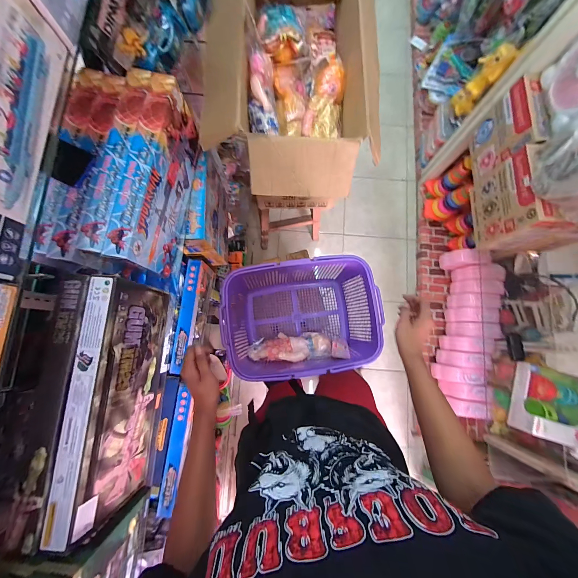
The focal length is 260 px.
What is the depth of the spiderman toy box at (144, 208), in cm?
62.7
